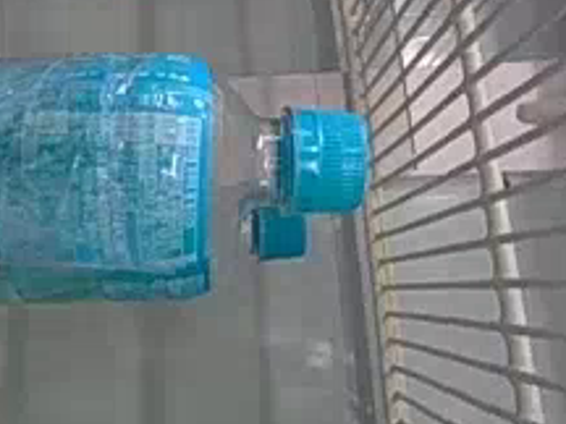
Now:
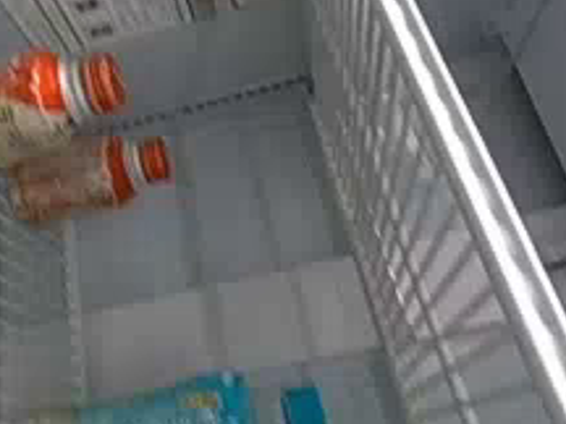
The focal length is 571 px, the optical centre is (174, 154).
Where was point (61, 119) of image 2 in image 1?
out of view
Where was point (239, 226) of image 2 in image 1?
[210, 13]
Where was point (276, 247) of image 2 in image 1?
[250, 46]
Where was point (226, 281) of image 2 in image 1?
hidden
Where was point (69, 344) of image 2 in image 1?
out of view
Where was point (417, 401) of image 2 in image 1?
[386, 240]
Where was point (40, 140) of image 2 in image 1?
out of view
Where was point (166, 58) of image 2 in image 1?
out of view
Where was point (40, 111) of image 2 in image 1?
out of view
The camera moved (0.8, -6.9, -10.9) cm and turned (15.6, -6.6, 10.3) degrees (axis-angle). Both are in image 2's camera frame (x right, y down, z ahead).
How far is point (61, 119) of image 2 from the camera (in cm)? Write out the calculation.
Same point in image 1: out of view, so can't triangulate
Estimated depth ≈ 34.5 cm
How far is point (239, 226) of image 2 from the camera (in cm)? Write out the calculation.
Same point in image 1: (210, 13)
Lens distortion: small
Corrected for the turn = (210, 13) rotated by (-15.6, 6.6, -10.3) degrees = (263, 160)
Parallax in y = 160 - 226 = -66 px
Pixels from centre = 160 - 154 = 6 px
Depth = (focal length · move down - pixels from centre · move ahead) / parallax = (571 · (-6.9) - 6 · (-10.9)) / (-66) = (-3939.9 - (-65.4)) / (-66) = -3874.5 / (-66) = 58.7 cm
